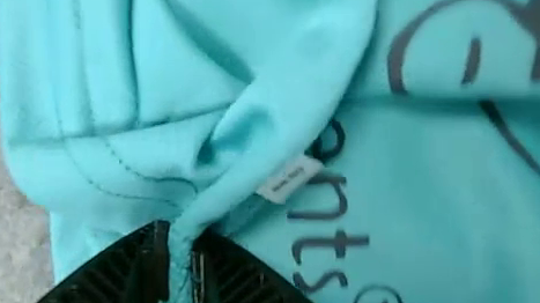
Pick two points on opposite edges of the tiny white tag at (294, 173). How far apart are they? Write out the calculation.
Real span ≈ 1.3 cm
Endpoints: (266, 199), (312, 158)
Apparent span = sqrt((312 - 266)^2 + (199 - 158)^2) = 62 px
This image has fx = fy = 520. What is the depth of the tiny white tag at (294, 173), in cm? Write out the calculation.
Distance = focal length * real span / apparent span = 520 * 1.3 / 62 = 10.9 cm
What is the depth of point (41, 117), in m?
0.118
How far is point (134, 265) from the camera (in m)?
0.109
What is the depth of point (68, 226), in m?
0.125
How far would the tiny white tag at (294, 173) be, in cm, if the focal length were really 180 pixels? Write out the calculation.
Distance = focal length * real span / apparent span = 180 * 1.3 / 62 = 3.8 cm
